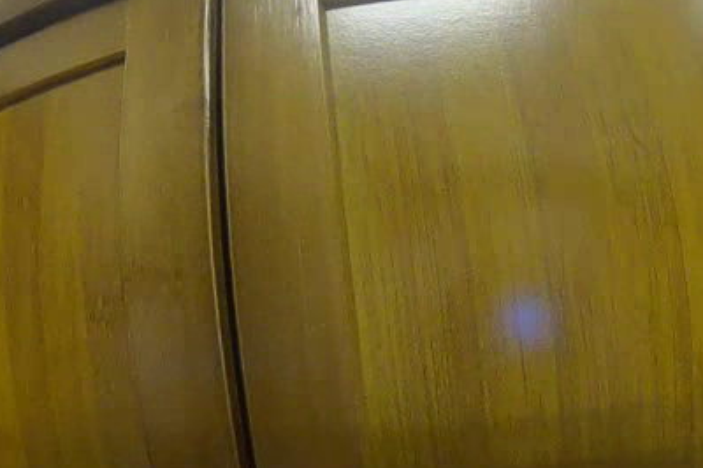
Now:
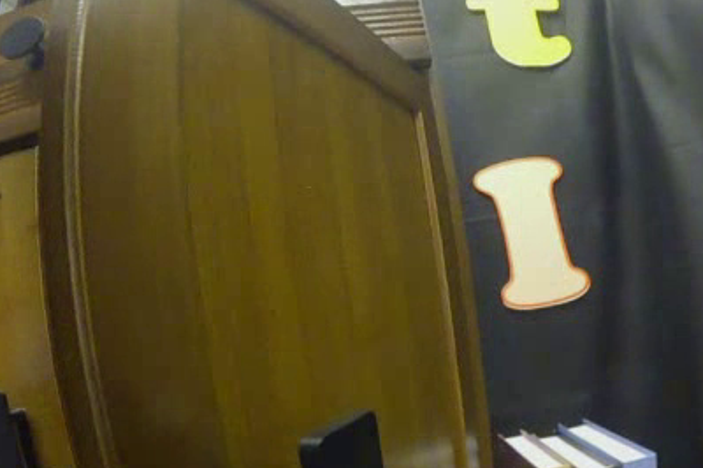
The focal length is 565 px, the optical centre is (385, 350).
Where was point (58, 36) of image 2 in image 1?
moved
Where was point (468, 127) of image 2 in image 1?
hidden
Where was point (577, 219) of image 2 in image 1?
out of view
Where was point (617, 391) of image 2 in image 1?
out of view
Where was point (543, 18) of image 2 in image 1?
out of view
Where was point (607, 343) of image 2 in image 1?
out of view
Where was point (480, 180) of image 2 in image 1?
out of view
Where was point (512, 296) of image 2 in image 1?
out of view
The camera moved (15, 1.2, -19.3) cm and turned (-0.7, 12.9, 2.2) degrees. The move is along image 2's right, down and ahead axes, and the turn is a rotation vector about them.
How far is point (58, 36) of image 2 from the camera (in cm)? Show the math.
Same point in image 1: it moved, so can't triangulate
Depth by eye ≈ 10.7 cm
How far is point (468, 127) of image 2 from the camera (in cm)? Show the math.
Same point in image 1: hidden, so can't triangulate
Depth by eye ≈ 106.6 cm
